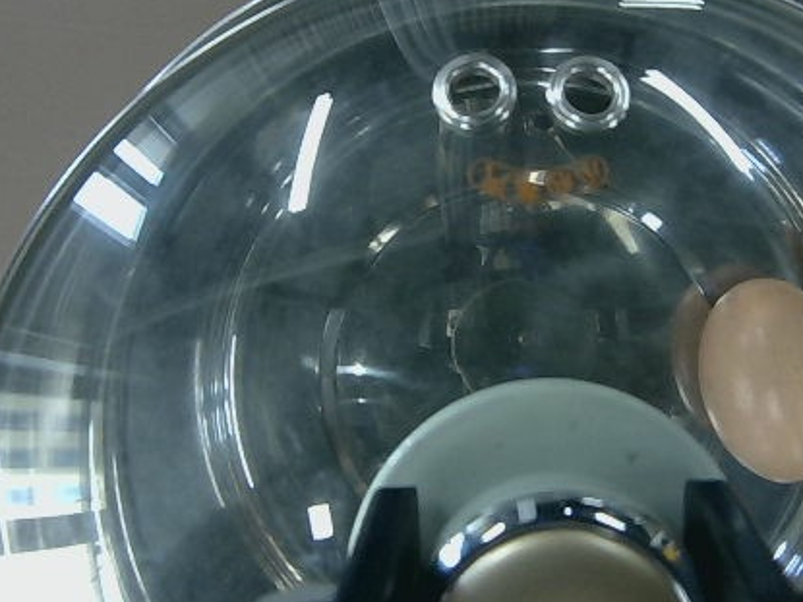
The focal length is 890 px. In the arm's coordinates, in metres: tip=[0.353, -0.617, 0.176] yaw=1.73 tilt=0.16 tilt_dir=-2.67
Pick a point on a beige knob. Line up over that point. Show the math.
Beige knob: at (558, 599)
Going straight down, the gripper lands at: (548, 533)
Gap right in the image ≈ 0.001 m
Gap up in the image ≈ 0.000 m
Image right, in the arm's axes = (cos(yaw), sin(yaw)) = (cos(1.73), sin(1.73)) = (-0.159, 0.987)
Image up, in the arm's axes = (-sin(yaw), cos(yaw)) = (-0.987, -0.159)
Move = gap right × image right + gap up × image up = 0.001 × (-0.159, 0.987) + 0.000 × (-0.987, -0.159) = (0.000, 0.001) m
Target = tip + move = (0.353, -0.617) + (0.000, 0.001) = (0.353, -0.616) m
Distance to move = √(0.000² + 0.001²) = 0.001 m
Lined up before the move (within 0.02 m)? 0.001 < 0.02, so yes
